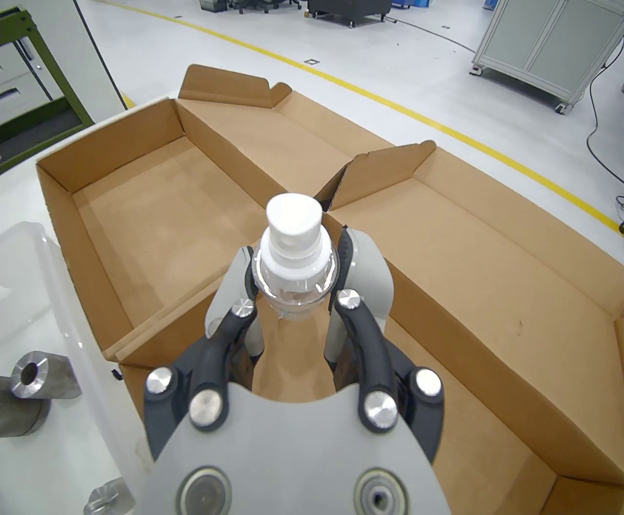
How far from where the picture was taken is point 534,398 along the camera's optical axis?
15.2cm

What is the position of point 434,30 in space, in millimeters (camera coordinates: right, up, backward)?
(1813, 2928, -2879)

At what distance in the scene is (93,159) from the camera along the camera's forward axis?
1.118 ft

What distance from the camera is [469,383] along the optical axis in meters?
0.20

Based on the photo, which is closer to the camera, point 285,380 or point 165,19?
point 285,380

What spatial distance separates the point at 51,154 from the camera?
0.30 metres

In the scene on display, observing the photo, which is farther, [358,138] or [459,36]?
[459,36]

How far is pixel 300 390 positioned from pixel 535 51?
3051 millimetres

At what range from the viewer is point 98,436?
0.20m

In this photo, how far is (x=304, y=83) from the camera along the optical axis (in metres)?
1.85

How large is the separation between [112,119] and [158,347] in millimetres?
347

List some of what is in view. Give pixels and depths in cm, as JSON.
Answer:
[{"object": "spray bottle", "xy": [294, 229], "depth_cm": 7.9}, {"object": "box", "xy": [487, 303], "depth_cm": 19.4}]

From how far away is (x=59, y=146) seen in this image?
305 millimetres

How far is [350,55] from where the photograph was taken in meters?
2.23

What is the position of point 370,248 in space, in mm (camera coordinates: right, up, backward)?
(33, 0, -111)

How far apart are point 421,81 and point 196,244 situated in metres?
2.49

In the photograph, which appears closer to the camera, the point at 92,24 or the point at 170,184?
the point at 170,184

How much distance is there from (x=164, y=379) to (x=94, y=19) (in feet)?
19.70
